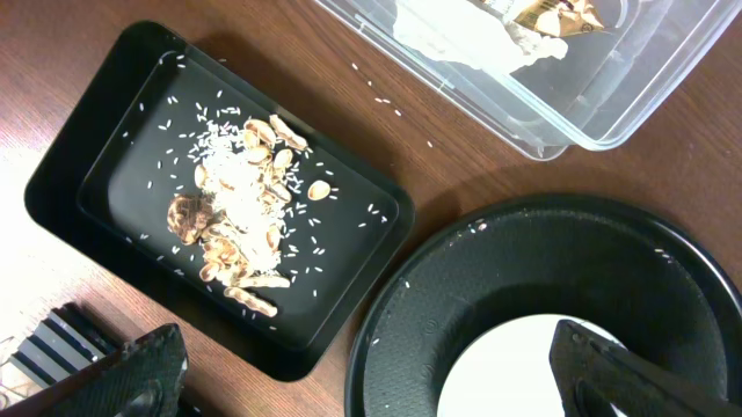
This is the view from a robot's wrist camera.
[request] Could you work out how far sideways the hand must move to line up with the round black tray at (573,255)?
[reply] Right: 18.0 cm.
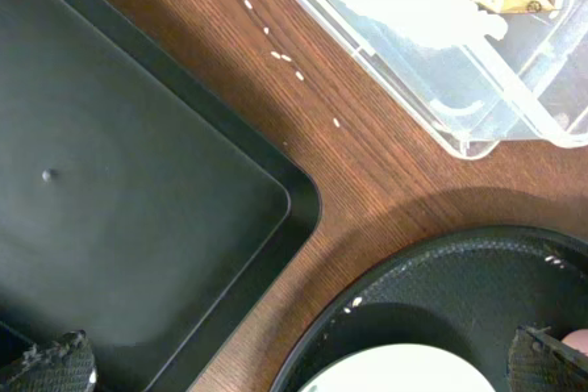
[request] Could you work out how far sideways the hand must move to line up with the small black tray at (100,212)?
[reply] Left: 12.2 cm.
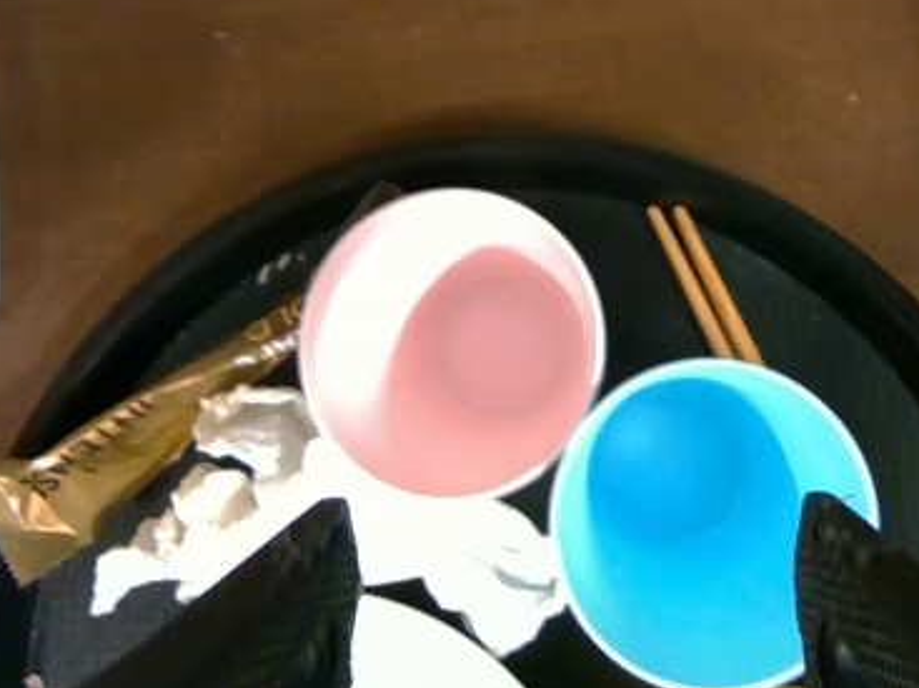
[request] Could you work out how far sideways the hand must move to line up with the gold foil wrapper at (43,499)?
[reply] Left: 17.0 cm.
